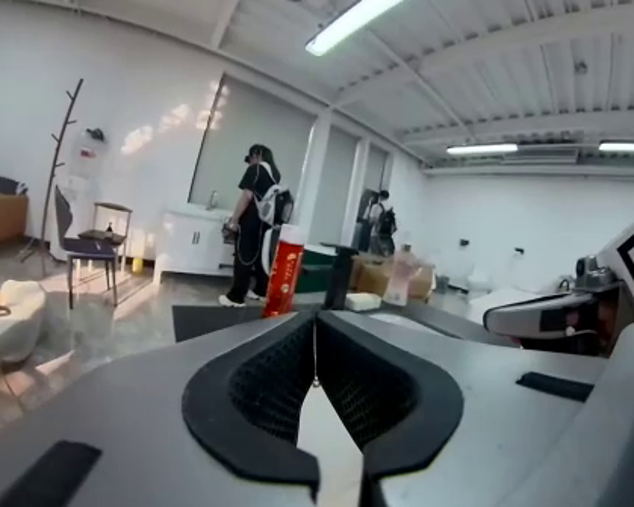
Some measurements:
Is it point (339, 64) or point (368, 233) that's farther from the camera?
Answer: point (368, 233)
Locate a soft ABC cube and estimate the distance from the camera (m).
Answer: This image doesn't seem to have a soft ABC cube in it.
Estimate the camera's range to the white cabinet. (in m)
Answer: 2.12 m
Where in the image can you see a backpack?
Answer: (276, 205)
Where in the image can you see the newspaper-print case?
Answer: I can't see the newspaper-print case here.
